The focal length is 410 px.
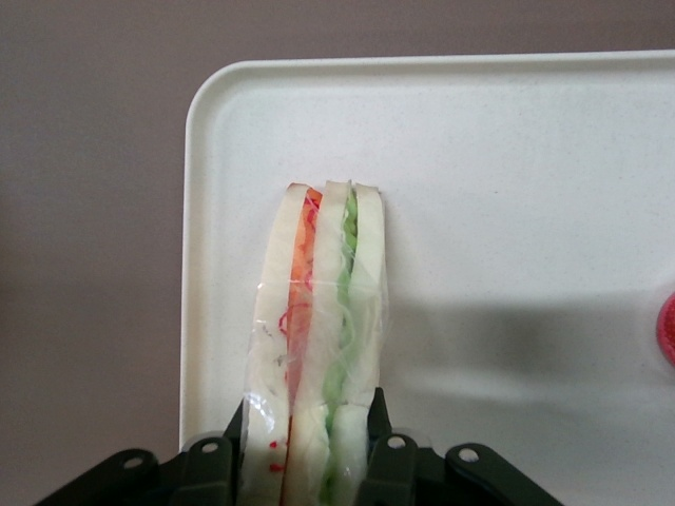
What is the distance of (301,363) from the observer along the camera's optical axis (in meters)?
0.125

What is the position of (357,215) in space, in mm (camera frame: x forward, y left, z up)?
(157, -6, 17)

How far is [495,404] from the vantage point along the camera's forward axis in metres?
0.201

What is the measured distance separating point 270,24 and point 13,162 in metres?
0.178

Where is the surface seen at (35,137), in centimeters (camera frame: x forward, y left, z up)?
(24.5, 18.4, 7.3)

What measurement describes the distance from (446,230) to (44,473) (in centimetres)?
28.7

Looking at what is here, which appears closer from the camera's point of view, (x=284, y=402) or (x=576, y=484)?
(x=284, y=402)

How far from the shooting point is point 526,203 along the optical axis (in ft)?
0.639

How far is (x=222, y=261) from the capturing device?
223 mm

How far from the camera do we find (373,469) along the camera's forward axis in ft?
0.299

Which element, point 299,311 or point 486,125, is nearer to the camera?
point 299,311

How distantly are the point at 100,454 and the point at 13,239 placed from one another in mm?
143

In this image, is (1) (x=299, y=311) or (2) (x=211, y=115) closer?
(1) (x=299, y=311)

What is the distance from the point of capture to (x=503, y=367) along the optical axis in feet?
0.656

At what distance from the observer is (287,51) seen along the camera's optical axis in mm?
214

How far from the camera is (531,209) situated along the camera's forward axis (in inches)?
7.66

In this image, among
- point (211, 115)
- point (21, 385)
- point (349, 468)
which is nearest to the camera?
point (349, 468)

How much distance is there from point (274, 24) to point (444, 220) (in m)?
0.136

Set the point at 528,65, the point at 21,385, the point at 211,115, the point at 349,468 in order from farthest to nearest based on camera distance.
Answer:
the point at 21,385 → the point at 211,115 → the point at 528,65 → the point at 349,468

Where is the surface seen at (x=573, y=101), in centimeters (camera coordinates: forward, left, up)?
(18.9, -10.8, 7.3)

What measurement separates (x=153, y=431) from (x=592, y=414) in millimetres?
238

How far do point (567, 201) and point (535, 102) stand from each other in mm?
49

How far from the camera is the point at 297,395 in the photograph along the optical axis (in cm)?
12.1
